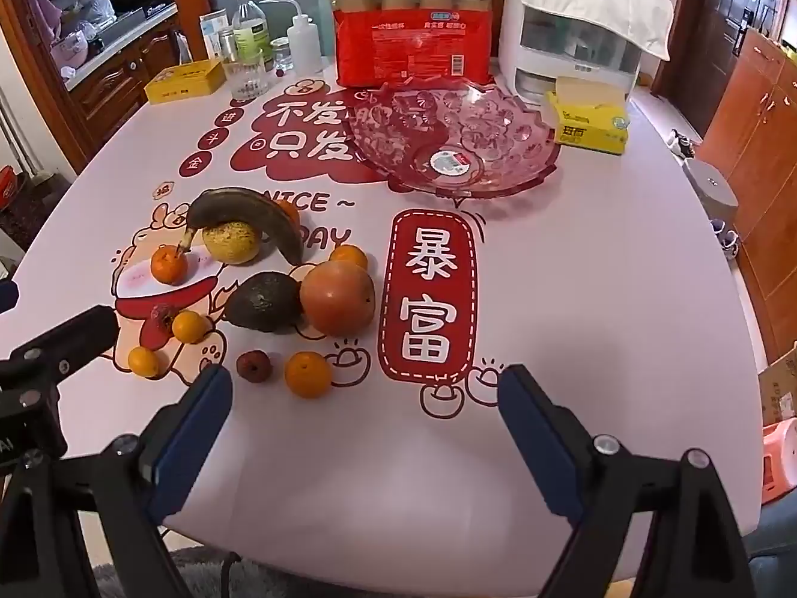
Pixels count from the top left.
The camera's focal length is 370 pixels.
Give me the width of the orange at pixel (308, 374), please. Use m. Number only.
0.039

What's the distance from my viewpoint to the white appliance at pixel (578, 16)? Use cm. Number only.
38.2

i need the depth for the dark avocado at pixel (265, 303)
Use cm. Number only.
31.3

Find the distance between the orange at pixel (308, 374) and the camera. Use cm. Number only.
28.6

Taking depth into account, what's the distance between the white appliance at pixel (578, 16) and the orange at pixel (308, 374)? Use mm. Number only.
592

